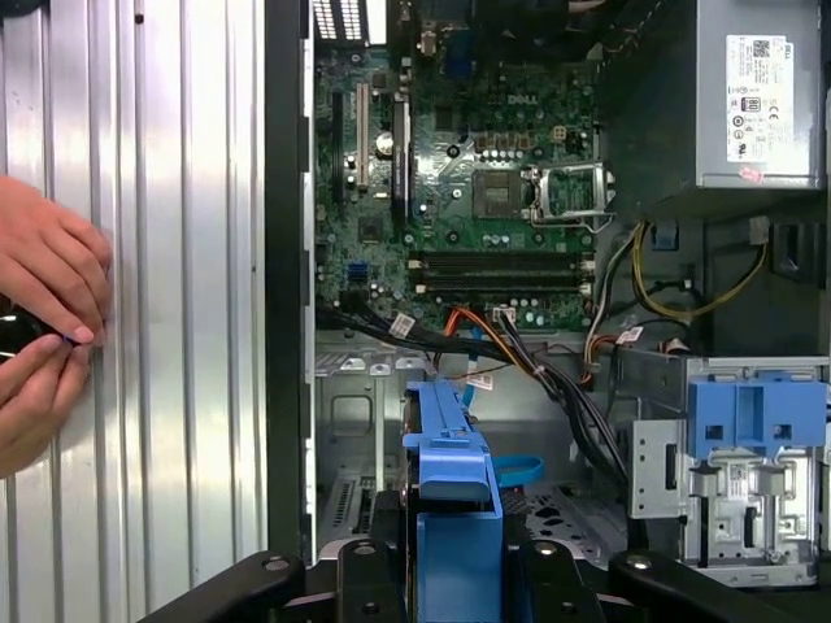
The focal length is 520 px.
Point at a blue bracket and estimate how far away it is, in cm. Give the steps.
Pixel: (766, 414)
Edge pixels: (756, 378), (758, 453)
Span in the image = √((758 − 756)² + (453 − 378)²) = 75 px
Physical span ≈ 4.7 cm
Depth = focal length × physical span ÷ span in the image = 520 × 4.7 ÷ 75 = 32.6 cm
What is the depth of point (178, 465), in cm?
46.0
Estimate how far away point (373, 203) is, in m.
0.45
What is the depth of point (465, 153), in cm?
44.8
